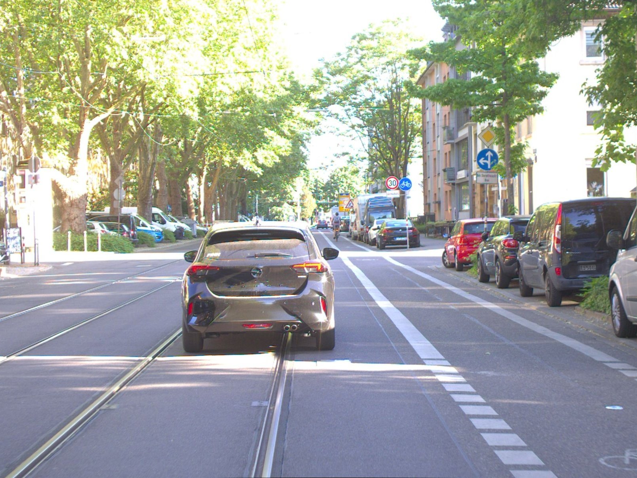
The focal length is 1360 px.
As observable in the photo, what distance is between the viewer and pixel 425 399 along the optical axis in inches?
448

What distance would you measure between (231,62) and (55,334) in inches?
1918

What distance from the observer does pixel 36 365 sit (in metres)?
14.1

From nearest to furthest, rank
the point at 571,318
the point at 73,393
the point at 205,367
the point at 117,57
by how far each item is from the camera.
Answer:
1. the point at 73,393
2. the point at 205,367
3. the point at 571,318
4. the point at 117,57

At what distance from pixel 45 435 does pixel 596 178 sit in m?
50.8

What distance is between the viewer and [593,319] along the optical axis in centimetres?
2015

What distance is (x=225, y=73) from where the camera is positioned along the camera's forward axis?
66.4 meters

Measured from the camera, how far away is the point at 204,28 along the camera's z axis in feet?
204

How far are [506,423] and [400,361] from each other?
4.11 m

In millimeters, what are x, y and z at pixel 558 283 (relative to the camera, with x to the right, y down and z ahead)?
(4029, 745, 22879)

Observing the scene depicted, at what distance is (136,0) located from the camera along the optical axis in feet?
193

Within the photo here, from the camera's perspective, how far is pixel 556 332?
18205 millimetres

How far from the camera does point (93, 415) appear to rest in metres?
10.4

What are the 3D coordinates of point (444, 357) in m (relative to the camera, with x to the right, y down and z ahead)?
(1.35, 1.26, 14.58)

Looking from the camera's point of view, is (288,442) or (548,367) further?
(548,367)

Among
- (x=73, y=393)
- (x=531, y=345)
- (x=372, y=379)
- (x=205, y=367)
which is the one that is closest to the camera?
(x=73, y=393)

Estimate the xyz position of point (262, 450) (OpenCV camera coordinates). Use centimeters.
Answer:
(-36, 137, 891)

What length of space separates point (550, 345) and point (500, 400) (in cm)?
495

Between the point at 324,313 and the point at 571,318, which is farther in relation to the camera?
the point at 571,318

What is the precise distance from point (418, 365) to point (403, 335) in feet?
11.4

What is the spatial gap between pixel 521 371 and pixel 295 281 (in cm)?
257

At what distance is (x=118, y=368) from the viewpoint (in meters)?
13.8

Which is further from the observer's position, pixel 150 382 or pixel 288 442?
pixel 150 382
